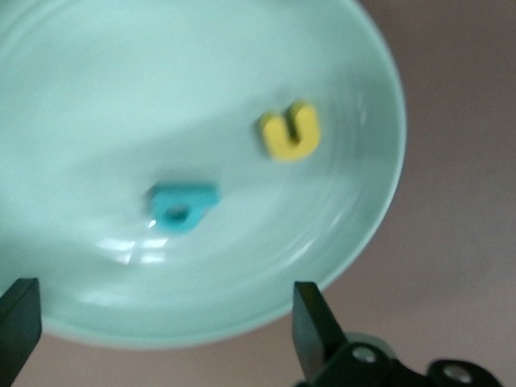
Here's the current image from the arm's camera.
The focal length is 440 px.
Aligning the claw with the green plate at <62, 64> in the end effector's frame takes 4.4 centimetres left and 8.5 centimetres up.
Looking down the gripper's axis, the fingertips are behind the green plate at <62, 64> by 2.0 centimetres.
